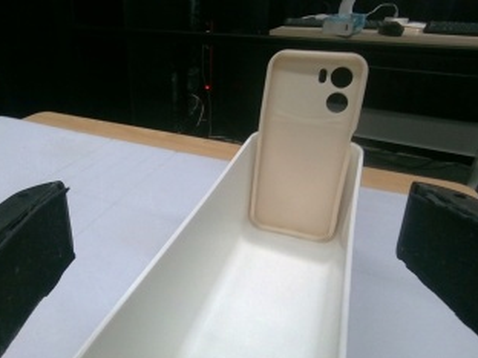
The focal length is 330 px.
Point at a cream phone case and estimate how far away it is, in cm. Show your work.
Pixel: (307, 146)
Edges: (285, 233), (321, 52)
Size in the image = sqrt((321 - 285)**2 + (233 - 52)**2) = 185 px
Real size ~ 17.2 cm
Depth = focal length * real size / size in the image = 330 * 17.2 / 185 = 30.7 cm
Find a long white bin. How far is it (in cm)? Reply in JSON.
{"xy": [164, 268], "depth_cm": 18.4}
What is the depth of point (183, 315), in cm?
22.5
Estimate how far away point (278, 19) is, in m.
1.58
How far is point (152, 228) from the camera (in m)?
0.35
